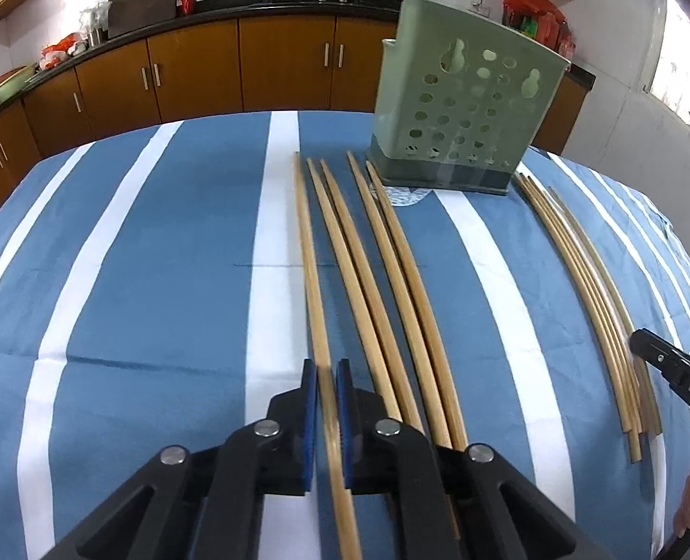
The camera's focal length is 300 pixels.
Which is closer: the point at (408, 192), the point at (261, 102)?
The point at (408, 192)
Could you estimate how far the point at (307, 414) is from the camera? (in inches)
3.3in
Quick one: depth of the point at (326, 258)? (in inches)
6.6in
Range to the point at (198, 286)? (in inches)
5.8in
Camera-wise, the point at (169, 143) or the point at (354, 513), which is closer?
The point at (354, 513)
